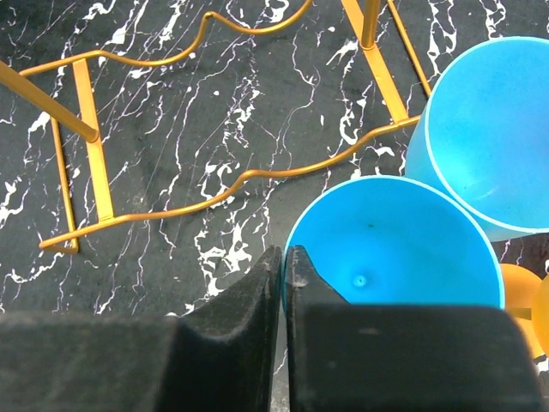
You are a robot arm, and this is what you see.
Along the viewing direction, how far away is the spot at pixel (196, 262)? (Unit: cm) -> Looks like 31.7 cm.
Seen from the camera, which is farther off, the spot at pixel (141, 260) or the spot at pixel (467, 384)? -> The spot at pixel (141, 260) lies farther out.
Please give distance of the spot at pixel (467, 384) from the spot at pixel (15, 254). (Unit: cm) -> Roughly 39.4 cm.
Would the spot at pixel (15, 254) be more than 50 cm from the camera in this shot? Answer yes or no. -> No
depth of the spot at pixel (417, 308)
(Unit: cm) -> The camera is 3.3 cm from the spot at pixel (417, 308).
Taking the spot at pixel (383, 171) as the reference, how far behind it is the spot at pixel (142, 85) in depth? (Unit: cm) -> The spot at pixel (142, 85) is farther by 5.0 cm.
